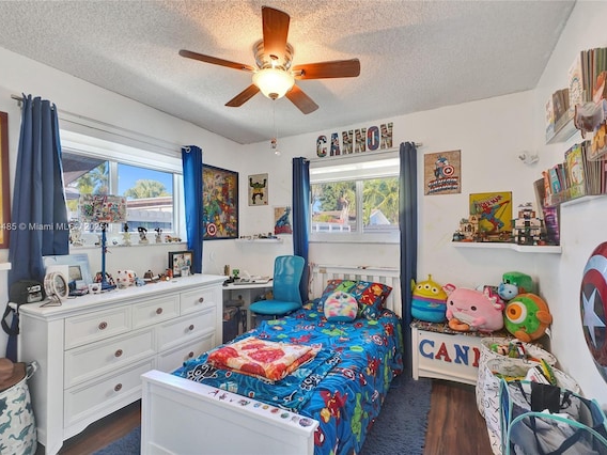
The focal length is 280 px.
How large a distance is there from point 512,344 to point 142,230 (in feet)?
10.5

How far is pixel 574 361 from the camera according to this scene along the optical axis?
1450mm

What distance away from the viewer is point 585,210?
4.44ft

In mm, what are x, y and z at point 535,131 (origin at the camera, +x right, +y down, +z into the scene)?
(1933, -795, 2313)

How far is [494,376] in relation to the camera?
1771 millimetres

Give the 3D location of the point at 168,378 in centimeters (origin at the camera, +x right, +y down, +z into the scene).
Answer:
(-72, 81, 154)

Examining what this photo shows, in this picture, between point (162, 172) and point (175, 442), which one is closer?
point (175, 442)

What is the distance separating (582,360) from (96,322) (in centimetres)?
281

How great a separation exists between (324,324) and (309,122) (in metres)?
2.09

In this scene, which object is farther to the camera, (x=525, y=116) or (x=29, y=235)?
(x=525, y=116)

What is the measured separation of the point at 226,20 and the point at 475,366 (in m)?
2.97

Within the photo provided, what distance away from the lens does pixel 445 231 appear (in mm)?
2704

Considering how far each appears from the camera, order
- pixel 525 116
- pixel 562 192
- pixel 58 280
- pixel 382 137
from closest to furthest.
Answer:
pixel 562 192 < pixel 58 280 < pixel 525 116 < pixel 382 137

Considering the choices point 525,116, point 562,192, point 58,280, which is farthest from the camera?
point 525,116

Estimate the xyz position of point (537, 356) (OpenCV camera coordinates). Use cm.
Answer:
(150, 83, 179)

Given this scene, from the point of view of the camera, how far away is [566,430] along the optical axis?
104 cm

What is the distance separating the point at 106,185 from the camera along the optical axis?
8.51ft

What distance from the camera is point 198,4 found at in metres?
1.49

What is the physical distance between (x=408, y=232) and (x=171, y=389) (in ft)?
7.37

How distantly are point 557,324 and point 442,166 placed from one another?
5.14 feet

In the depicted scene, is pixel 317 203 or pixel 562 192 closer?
pixel 562 192

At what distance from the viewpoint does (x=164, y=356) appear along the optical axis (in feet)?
7.74

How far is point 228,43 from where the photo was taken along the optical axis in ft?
5.87
